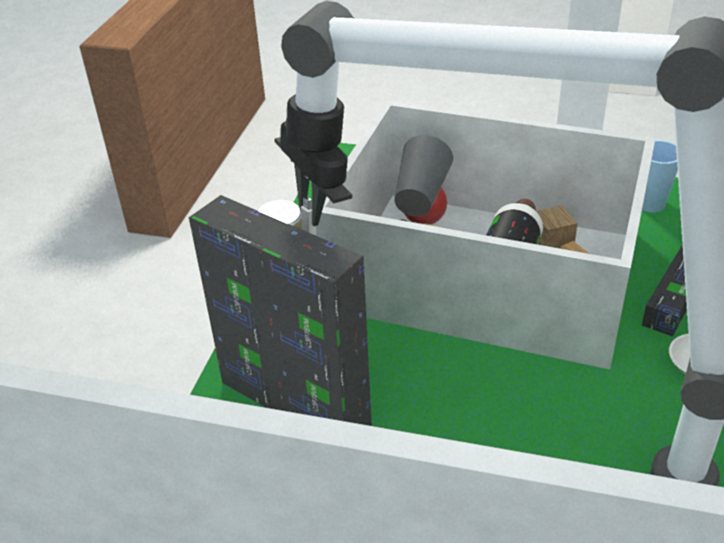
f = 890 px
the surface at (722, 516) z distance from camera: 51.3cm
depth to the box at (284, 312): 96.5cm
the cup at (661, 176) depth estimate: 134.3cm
